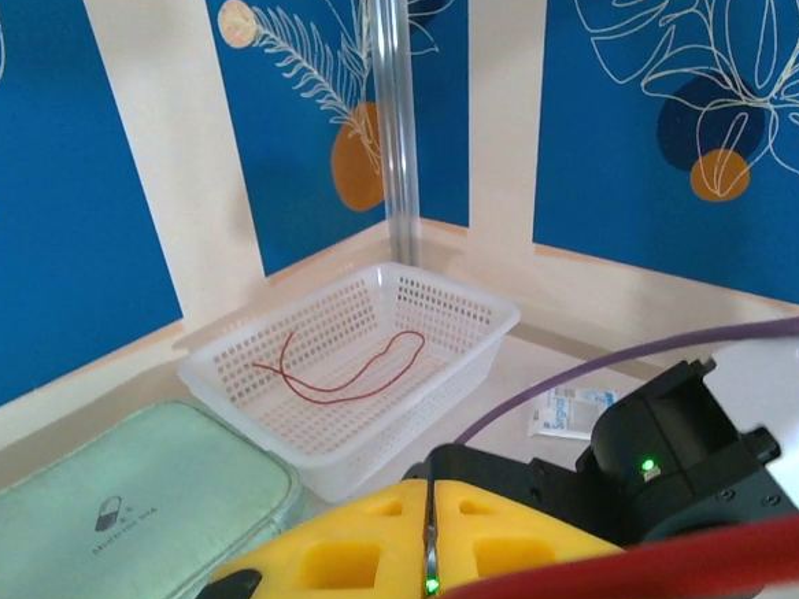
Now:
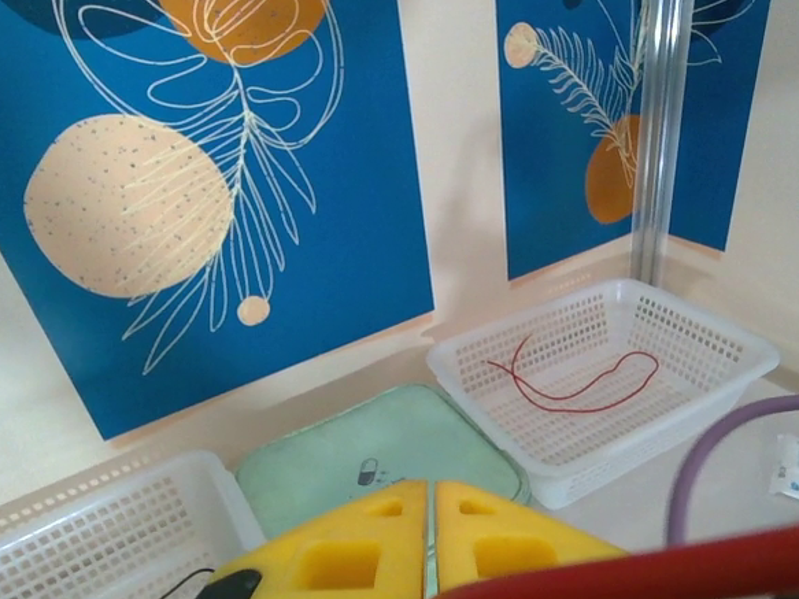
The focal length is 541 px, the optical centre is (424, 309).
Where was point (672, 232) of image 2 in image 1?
[422, 214]
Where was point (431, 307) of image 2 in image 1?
[178, 315]
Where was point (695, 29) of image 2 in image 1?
[412, 20]
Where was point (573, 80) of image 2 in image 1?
[302, 64]
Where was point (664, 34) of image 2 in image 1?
[385, 24]
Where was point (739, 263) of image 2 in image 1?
[481, 237]
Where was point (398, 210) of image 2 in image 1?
[115, 207]
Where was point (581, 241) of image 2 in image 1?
[338, 231]
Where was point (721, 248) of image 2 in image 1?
[466, 225]
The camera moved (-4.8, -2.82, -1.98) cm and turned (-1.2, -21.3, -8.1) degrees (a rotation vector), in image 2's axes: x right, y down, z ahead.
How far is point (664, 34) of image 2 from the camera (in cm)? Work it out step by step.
In image 1: (385, 24)
Lens distortion: small
With the camera's turn undone = (385, 24) rotated by (1.2, 21.3, 8.1) degrees = (637, 4)
Disparity in y = 4 - 34 = -30 px
Pixels from centre = 4 - 309 = -305 px
Depth = (focal length * move down - pixels from centre * move ahead) / disparity = (541 * (-2.82) - (-305) * (-1.98)) / (-30) = (-1525.62 - 603.9) / (-30) = -2129.52 / (-30) = 71.0 cm
